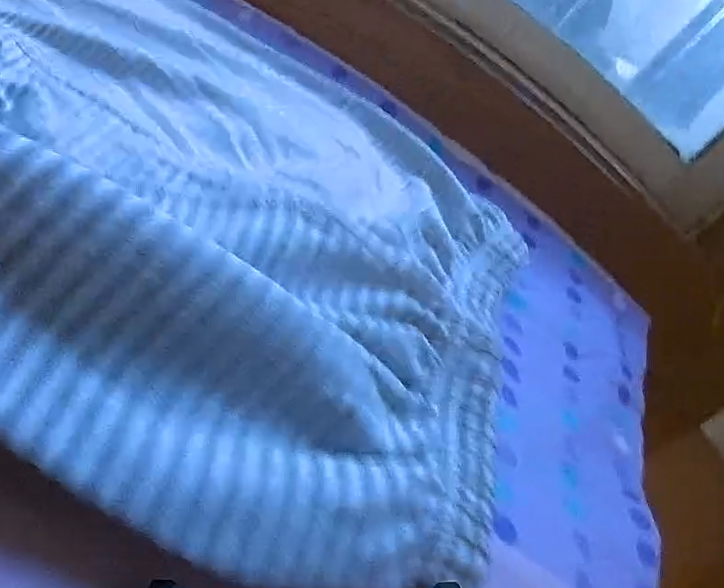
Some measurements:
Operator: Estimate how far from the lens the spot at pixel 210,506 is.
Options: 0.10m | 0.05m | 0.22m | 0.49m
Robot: 0.10m
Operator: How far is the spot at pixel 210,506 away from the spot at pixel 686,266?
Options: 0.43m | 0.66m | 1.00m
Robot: 0.43m
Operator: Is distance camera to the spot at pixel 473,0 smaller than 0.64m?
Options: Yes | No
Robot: Yes
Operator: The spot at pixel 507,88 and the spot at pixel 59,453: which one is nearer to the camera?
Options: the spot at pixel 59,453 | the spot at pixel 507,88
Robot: the spot at pixel 59,453
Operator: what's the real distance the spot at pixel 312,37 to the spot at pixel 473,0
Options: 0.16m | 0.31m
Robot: 0.16m
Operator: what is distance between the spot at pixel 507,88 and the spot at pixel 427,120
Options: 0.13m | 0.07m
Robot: 0.07m
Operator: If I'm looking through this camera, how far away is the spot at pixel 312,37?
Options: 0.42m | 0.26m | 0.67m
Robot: 0.42m
